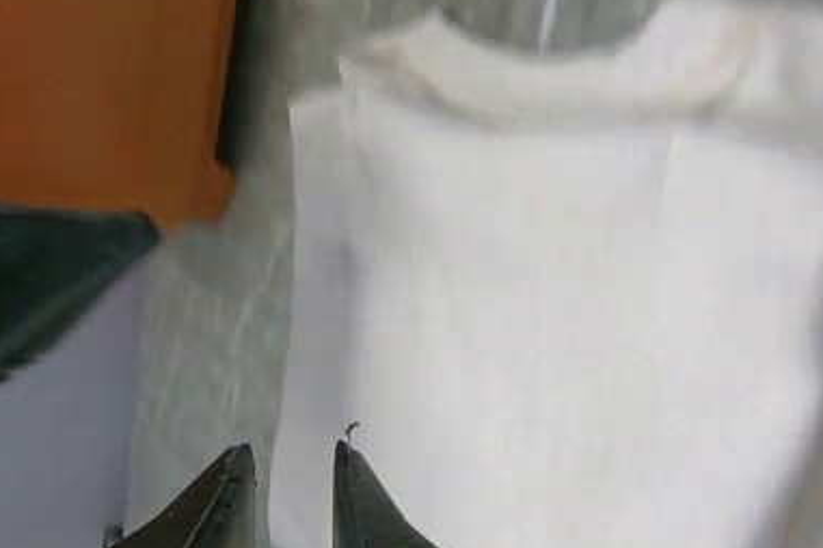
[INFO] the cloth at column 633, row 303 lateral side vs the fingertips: right
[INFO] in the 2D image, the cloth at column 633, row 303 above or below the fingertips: above
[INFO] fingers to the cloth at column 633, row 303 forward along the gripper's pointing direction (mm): 63
